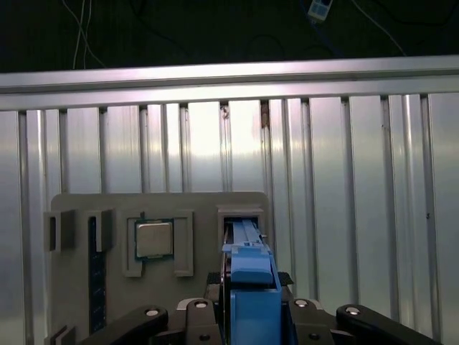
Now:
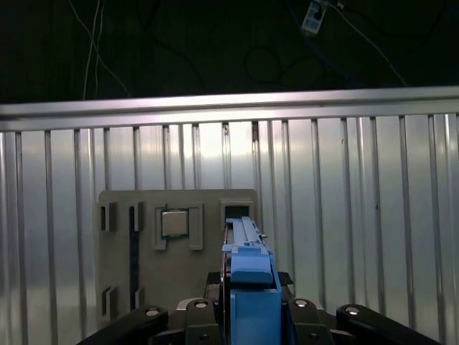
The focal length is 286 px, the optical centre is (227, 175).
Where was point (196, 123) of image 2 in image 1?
[185, 103]
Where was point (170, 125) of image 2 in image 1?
[149, 105]
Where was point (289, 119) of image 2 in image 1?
[311, 97]
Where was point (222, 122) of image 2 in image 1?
[220, 101]
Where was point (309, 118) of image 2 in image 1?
[338, 97]
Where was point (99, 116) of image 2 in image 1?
[53, 94]
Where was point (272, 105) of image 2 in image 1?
[287, 79]
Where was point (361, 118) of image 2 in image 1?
[408, 97]
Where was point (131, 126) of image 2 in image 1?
[96, 107]
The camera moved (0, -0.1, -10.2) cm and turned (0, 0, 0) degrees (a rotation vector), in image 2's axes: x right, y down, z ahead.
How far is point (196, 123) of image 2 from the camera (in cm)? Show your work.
Match in image 1: (185, 103)
Lens distortion: small
Without the rotation = (185, 103) rotated by (0, 0, 0) degrees = (185, 103)
Disparity in y = 103 - 123 = -20 px
Pixels from centre = 103 - 175 = -72 px
Depth = (focal length * move down - pixels from centre * move ahead) / disparity = (286 * (-0.1) - (-72) * (-10.2)) / (-20) = (-28.6 - 734.4) / (-20) = -763 / (-20) = 38.1 cm
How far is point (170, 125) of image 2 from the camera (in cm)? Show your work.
Match in image 1: (149, 105)
Lens distortion: small
Without the rotation = (149, 105) rotated by (0, 0, 0) degrees = (149, 105)
Disparity in x = 149 - 170 = -21 px
Pixels from centre = 149 - 227 = -78 px
Depth = (focal length * move right - pixels from centre * move ahead) / disparity = (286 * 0 - (-78) * (-10.2)) / (-21) = (0 - 795.6) / (-21) = -795.6 / (-21) = 37.9 cm
